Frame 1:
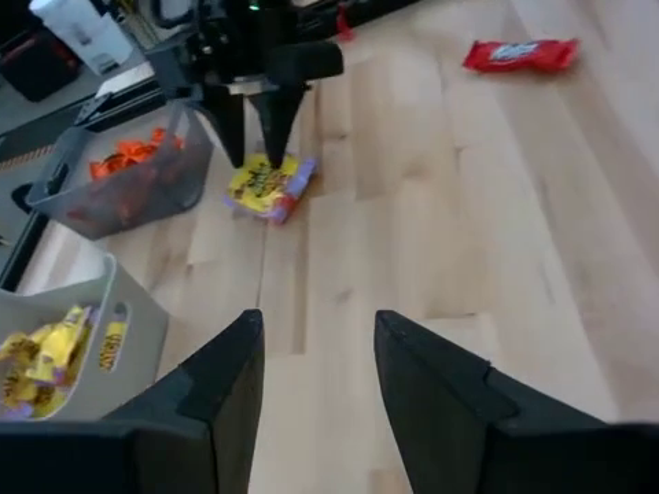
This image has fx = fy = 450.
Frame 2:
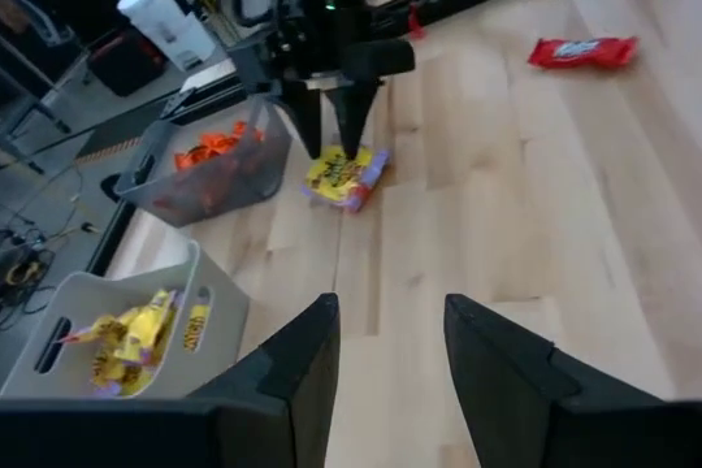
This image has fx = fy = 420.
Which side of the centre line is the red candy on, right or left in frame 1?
right

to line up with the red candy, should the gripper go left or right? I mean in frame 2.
right

